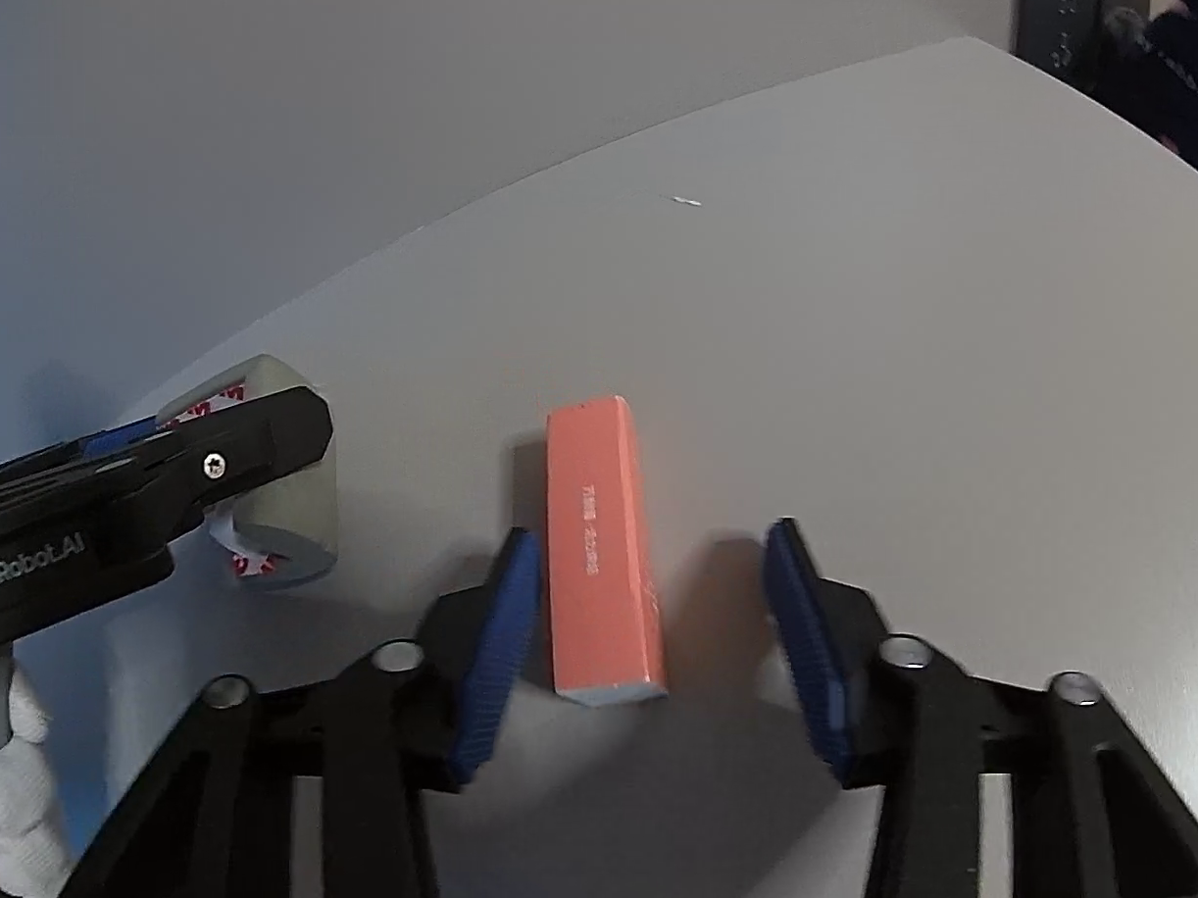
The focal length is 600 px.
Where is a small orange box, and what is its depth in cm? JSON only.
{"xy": [602, 555], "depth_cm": 11.7}
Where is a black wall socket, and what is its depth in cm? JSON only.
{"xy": [1082, 16], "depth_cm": 26.7}
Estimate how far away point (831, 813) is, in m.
0.092
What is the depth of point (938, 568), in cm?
11.7
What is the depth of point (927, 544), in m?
0.121
